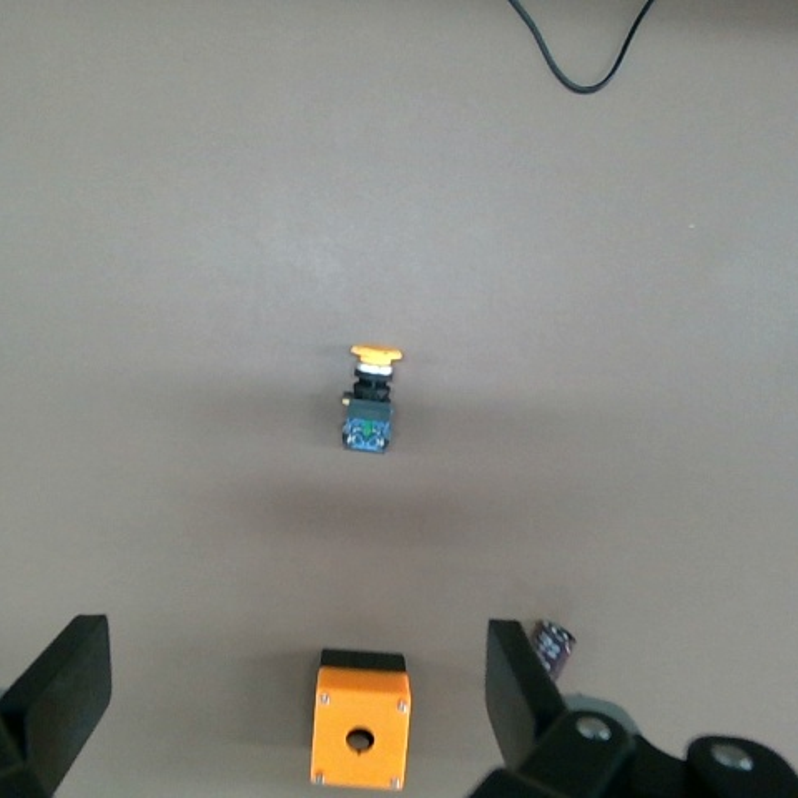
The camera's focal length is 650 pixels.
- From the end effector's own viewpoint, up or down to point at the orange cube?
[A] down [B] up
- [A]
- How far in front of the tool tip does the orange cube sit along the approach axis, ignoring sideways offset?
[A] 65.5 cm [B] 97.5 cm [C] 29.6 cm [D] 44.0 cm
- [C]
- For the next grasp on the orange cube, shift left or shift right?
[A] left [B] right
- [B]
